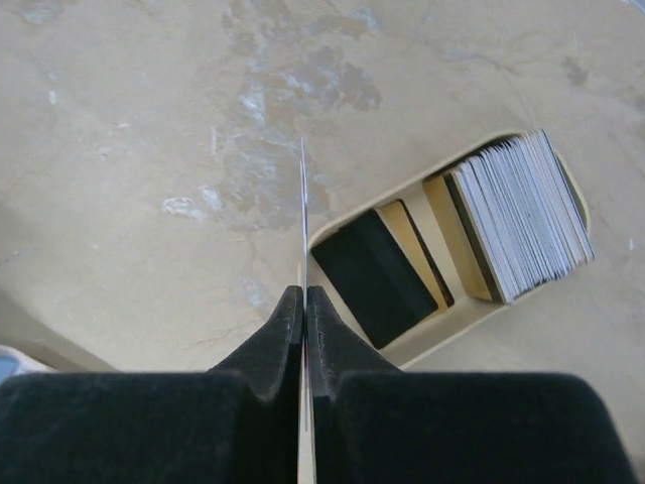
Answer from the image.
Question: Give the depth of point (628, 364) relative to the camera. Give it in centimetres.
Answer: 33.2 centimetres

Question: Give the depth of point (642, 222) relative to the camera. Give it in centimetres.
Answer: 33.4 centimetres

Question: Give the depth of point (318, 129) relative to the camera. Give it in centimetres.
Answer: 31.1 centimetres

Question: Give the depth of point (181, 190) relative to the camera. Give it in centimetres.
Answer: 30.2 centimetres

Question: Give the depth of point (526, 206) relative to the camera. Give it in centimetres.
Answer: 26.4 centimetres

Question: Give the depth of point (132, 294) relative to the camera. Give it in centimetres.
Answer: 29.9 centimetres

